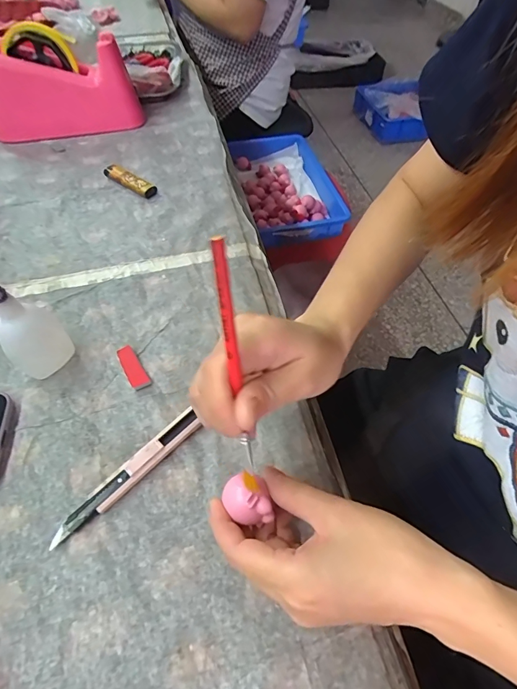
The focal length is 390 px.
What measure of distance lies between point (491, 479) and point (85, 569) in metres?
0.324

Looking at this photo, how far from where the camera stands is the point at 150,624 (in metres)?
0.229

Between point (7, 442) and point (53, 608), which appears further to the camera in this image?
point (7, 442)

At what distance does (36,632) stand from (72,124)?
576 millimetres

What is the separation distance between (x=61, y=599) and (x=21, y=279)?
0.293 meters

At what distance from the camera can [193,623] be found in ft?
0.749

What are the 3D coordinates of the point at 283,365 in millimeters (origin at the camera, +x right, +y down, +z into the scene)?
(13, 11, 211)

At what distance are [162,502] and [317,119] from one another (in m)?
2.220

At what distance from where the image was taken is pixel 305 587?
0.185 meters

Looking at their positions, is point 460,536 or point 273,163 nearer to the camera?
point 460,536

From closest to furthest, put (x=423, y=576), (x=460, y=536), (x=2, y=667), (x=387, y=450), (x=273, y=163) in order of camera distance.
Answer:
(x=423, y=576) < (x=2, y=667) < (x=460, y=536) < (x=387, y=450) < (x=273, y=163)

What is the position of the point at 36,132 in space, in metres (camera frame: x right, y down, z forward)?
(-0.306, -0.292, 0.543)

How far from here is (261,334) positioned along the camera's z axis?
0.200 m

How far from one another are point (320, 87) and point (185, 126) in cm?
206.6

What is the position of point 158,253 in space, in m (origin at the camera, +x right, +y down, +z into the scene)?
(-0.106, -0.096, 0.416)

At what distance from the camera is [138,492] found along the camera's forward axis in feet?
0.900

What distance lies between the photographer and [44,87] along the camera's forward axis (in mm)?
500

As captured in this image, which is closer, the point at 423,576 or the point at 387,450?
the point at 423,576

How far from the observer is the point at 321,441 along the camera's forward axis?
11.86 inches

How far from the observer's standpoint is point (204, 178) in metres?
0.498

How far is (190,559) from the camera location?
0.817ft

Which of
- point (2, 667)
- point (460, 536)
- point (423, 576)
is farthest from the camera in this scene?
point (460, 536)

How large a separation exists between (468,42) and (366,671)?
15.40 inches
